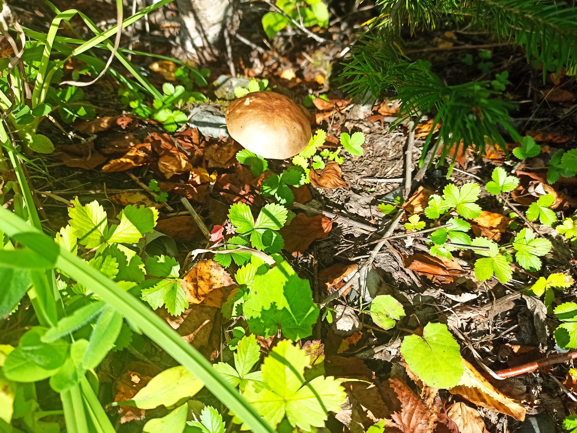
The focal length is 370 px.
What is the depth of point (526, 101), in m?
0.406
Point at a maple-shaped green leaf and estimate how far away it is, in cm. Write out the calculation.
Location: (281, 304)
Edges: (259, 275), (304, 337)
Span in the image = √((304 − 259)² + (337 − 275)²) = 77 px
Real span ≈ 5.0 cm
Distance from the camera = focal length × real span ÷ span in the image = 370 × 5.0 ÷ 77 = 24.0 cm
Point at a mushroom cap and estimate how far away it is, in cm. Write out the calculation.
Location: (268, 124)
Edges: (226, 109), (309, 139)
Span in the image = √((309 − 226)² + (139 − 109)²) = 88 px
Real span ≈ 8.3 cm
Distance from the camera = focal length × real span ÷ span in the image = 370 × 8.3 ÷ 88 = 34.9 cm
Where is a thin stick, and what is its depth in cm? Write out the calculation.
Location: (409, 160)
Edges: (405, 200), (412, 120)
Span in the image = √((412 − 405)² + (200 − 120)²) = 80 px
Real span ≈ 8.0 cm
Distance from the camera = focal length × real span ÷ span in the image = 370 × 8.0 ÷ 80 = 37.0 cm
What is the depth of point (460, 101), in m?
0.213
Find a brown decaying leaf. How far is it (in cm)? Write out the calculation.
Location: (486, 394)
Edges: (461, 377), (524, 418)
Span in the image = √((524 − 461)² + (418 − 377)²) = 75 px
Real span ≈ 5.3 cm
Distance from the camera = focal length × real span ÷ span in the image = 370 × 5.3 ÷ 75 = 26.1 cm
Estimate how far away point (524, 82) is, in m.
0.418
